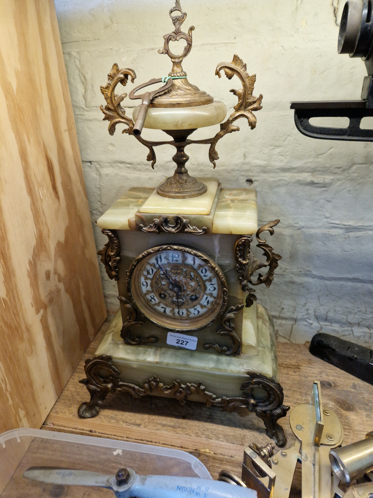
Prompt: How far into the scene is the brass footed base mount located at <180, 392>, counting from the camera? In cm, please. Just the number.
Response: 59.1

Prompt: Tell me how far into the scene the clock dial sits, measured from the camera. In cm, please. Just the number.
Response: 55.6

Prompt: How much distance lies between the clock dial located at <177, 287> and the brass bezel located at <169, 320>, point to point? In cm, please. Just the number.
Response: 5.1

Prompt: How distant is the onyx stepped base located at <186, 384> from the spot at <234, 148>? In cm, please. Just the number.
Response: 30.8

